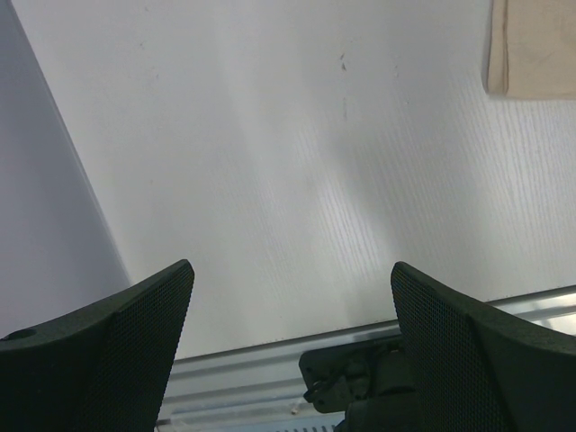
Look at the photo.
Question: Guess how far the wrap sheet near (535, 49) is from the lens. I need it in centimetres. Reply in plain English.
Answer: I'd say 25.9 centimeters.

Question: camera to the point at (557, 339) distance pls
I need it in centimetres. Reply in plain English.
Answer: Roughly 6.6 centimeters.

Question: Estimate the distance from the camera to the point at (429, 16). I need it in centimetres. Reply in plain English.
Answer: I'd say 27.0 centimeters.

